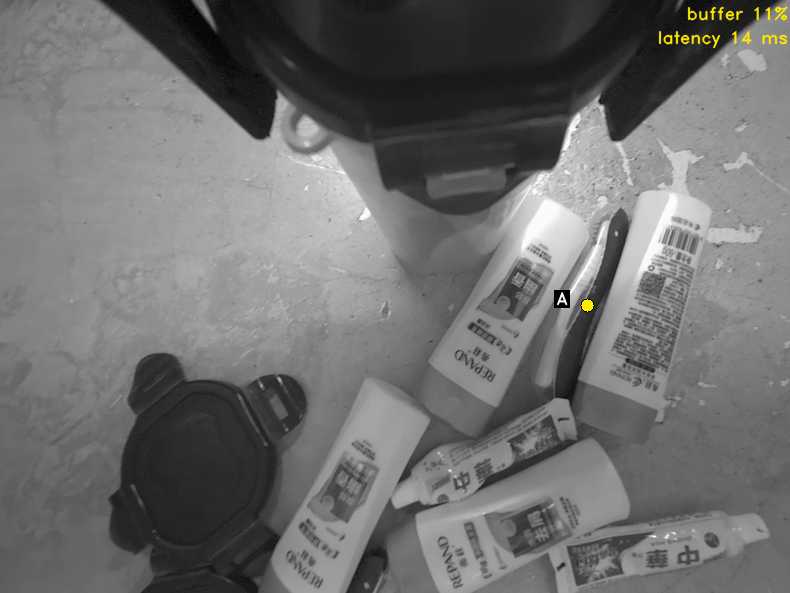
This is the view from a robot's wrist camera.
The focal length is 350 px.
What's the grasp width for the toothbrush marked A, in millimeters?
My estimate is 22 millimeters.
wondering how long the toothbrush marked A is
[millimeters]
About 99 millimeters.
